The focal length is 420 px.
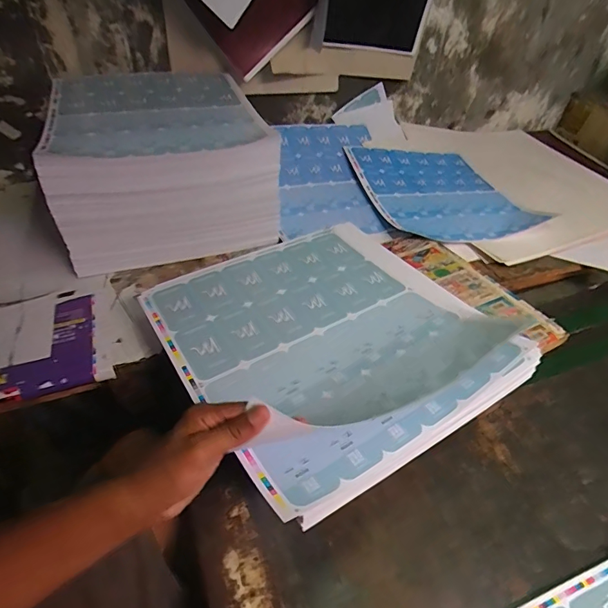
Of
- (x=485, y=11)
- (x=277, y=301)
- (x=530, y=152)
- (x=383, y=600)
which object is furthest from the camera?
(x=530, y=152)

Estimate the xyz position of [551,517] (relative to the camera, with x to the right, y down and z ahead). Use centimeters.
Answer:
(33.0, 28.5, 56.4)

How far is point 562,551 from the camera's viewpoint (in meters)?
0.535

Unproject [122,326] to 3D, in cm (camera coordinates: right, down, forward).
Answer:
(-28.1, 3.5, 65.6)

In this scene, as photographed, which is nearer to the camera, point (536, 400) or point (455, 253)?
point (536, 400)

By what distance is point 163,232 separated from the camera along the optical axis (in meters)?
0.737

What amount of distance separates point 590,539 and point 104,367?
0.687 m

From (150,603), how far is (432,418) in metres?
0.384

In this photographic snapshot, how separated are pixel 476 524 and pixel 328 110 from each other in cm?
95.6

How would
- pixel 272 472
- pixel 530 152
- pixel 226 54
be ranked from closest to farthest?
pixel 272 472, pixel 226 54, pixel 530 152

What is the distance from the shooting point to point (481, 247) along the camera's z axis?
33.00 inches

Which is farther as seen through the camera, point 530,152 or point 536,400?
point 530,152

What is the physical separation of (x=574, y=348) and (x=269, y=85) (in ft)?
2.761

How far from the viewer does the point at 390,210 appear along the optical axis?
2.968 ft

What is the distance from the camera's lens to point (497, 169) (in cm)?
141.9

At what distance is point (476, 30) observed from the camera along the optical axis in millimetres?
1073

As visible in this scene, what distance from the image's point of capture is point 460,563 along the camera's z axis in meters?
0.522

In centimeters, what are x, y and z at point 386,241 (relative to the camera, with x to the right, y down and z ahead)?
(16.2, -12.3, 82.7)

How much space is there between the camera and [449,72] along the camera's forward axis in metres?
1.132

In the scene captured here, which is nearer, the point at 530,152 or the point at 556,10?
the point at 556,10

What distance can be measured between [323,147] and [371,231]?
0.290 meters

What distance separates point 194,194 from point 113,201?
128mm

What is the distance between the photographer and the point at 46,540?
337mm
